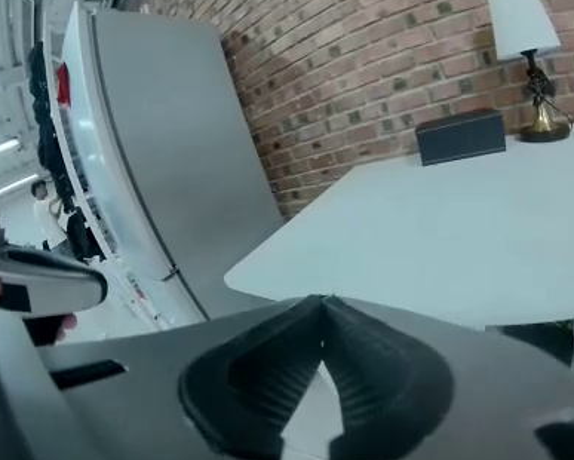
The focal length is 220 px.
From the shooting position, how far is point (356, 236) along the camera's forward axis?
1.061 feet

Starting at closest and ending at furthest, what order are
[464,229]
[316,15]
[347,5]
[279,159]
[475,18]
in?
[464,229], [475,18], [347,5], [316,15], [279,159]

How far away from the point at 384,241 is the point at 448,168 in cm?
29.1

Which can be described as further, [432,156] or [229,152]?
[229,152]

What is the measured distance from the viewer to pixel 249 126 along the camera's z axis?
3.079 ft

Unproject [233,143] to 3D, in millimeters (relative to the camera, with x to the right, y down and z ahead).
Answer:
(-207, -319, 803)

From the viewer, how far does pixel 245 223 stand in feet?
2.763

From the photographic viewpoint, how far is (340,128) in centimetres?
70.9

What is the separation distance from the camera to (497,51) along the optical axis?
0.276m

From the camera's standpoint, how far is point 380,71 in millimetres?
535

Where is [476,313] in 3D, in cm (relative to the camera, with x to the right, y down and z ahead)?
(14.0, 7.1, 13.5)

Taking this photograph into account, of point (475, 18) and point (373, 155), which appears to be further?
point (373, 155)

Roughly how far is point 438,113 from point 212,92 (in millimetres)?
772

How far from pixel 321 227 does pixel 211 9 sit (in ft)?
3.701

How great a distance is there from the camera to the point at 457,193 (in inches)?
11.73

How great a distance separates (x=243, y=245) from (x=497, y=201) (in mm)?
752

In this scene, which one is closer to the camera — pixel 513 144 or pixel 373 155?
pixel 513 144

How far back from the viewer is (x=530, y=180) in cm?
22.1

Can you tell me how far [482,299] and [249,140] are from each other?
0.891 metres

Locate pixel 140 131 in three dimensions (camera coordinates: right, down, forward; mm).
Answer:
(-420, -257, 547)

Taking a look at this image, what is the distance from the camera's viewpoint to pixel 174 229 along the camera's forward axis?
2.084 ft

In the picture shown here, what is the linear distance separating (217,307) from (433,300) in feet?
2.266

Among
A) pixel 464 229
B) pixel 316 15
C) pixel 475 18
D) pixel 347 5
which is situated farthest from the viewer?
pixel 316 15
